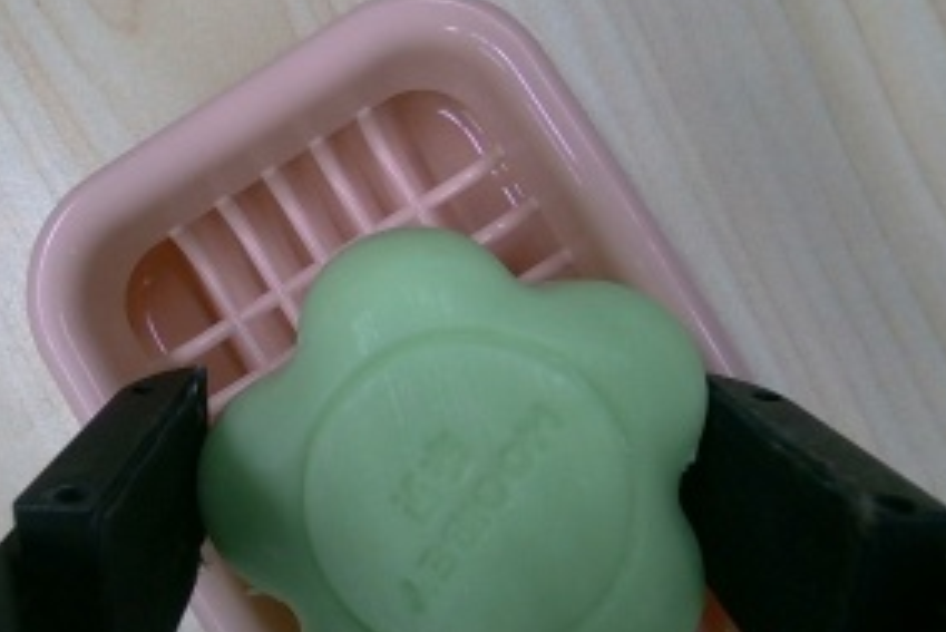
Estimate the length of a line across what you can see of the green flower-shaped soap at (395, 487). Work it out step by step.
True span ≈ 4.9 cm
Edges: (201, 484), (676, 492)
Span in the image = √((676 − 201)² + (492 − 484)²) = 475 px
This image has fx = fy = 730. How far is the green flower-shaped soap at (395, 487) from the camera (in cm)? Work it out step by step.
Depth = focal length × true span / span in the image = 730 × 4.9 / 475 = 7.5 cm
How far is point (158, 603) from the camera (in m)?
0.08
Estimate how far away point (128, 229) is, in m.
0.10
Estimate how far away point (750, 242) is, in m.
0.13
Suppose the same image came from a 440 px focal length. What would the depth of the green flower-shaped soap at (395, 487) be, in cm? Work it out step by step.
Depth = focal length × true span / span in the image = 440 × 4.9 / 475 = 4.5 cm
